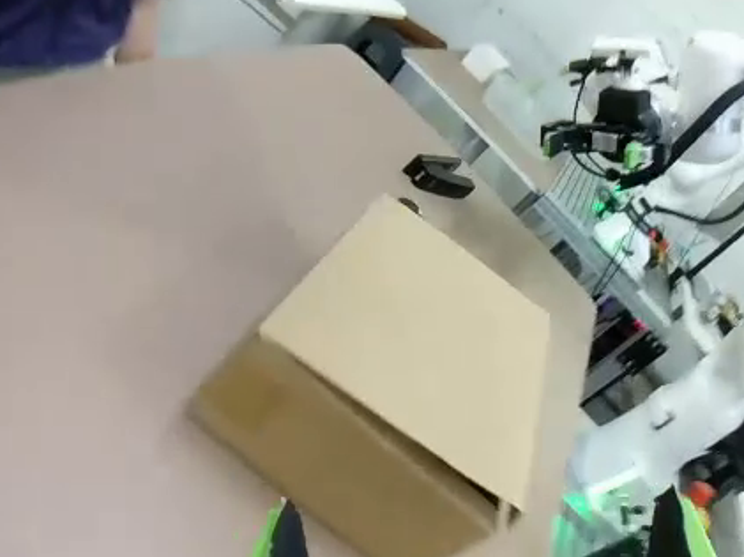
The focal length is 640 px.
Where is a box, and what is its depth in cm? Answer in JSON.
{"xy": [403, 404], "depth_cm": 36.0}
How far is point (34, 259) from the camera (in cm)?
34.7
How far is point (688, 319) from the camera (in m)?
1.95
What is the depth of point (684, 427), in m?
0.84
